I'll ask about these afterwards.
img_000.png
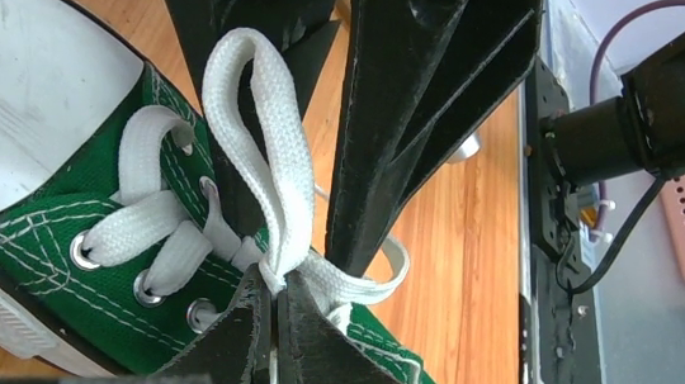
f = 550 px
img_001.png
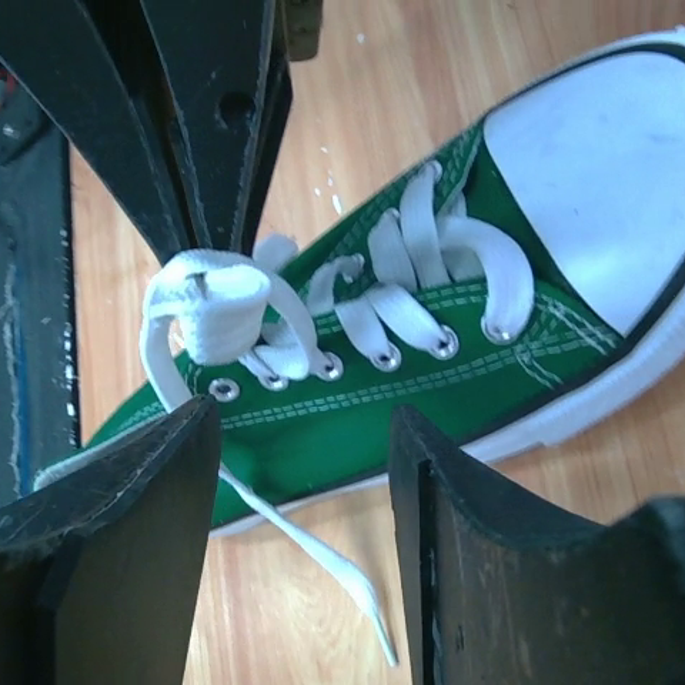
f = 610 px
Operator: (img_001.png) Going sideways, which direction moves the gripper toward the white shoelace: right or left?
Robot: Left.
